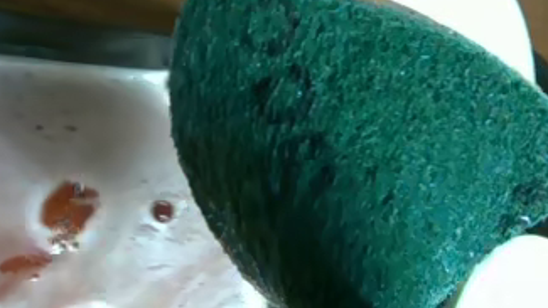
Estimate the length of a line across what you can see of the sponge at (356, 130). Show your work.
Actual size ≈ 4.9 cm
Edges: (232, 256), (454, 33)
Size in the image = √((454 - 232)² + (256 - 33)²) = 315 px
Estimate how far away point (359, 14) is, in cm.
8.1
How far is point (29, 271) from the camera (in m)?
0.184
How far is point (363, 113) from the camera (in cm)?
7.8
